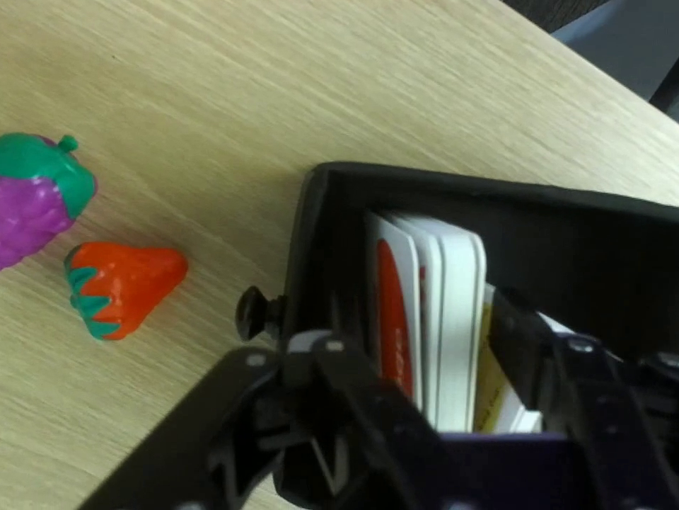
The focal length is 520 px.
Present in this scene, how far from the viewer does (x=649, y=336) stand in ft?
0.745

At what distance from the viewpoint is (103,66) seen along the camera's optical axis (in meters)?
0.239

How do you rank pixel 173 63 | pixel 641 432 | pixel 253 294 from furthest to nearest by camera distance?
1. pixel 173 63
2. pixel 253 294
3. pixel 641 432

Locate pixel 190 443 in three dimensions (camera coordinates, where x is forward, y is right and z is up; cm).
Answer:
(9.1, -2.6, -3.3)

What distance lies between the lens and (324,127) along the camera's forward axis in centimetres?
24.9

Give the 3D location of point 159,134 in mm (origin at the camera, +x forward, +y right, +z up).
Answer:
(246, -85, 57)

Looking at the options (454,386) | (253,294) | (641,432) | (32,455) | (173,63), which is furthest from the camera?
(32,455)

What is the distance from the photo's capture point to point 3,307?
0.254 meters

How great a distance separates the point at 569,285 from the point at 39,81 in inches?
10.60

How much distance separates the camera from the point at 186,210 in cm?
25.3

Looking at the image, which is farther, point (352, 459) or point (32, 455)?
point (32, 455)

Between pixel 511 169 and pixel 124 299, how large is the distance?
190mm

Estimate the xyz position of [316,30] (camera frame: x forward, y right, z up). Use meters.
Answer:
(0.241, -0.011, 0.104)

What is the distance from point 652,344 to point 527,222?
0.075 metres

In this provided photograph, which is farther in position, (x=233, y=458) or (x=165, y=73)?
(x=165, y=73)

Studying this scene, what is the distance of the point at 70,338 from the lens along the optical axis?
0.259 meters

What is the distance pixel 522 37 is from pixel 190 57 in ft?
0.510

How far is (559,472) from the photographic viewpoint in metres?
0.088

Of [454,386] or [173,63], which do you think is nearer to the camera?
[454,386]

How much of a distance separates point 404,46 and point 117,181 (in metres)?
0.151

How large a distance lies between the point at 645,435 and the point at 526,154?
19.1cm

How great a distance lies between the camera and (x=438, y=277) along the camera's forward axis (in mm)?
148

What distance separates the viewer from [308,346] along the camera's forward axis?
0.127 metres
